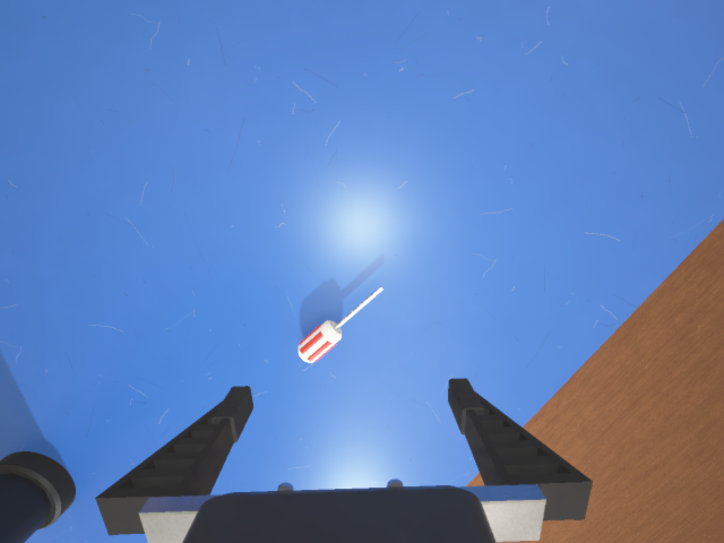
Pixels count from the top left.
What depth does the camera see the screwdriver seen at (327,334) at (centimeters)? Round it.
27 centimeters or so.
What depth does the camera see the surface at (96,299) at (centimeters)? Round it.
29 centimeters or so.
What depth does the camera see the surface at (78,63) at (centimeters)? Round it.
24 centimeters or so.
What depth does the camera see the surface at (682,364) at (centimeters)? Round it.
119 centimeters or so.
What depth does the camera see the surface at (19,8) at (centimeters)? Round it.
23 centimeters or so.
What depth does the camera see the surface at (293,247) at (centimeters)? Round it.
27 centimeters or so.
